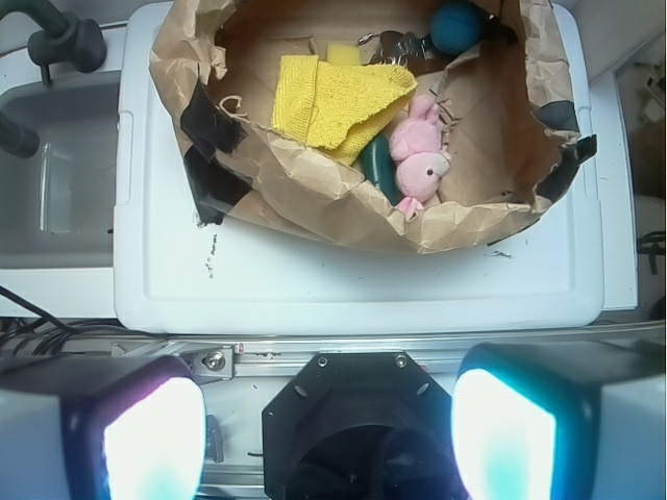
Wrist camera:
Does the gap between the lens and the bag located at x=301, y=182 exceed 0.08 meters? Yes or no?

yes

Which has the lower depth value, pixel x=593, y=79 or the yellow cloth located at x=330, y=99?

the yellow cloth located at x=330, y=99

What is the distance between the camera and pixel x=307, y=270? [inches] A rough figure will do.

11 inches

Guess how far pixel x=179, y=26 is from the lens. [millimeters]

191 millimeters

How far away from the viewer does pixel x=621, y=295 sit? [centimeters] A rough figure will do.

28 centimeters

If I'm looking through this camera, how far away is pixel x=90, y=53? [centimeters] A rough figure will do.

28 centimeters

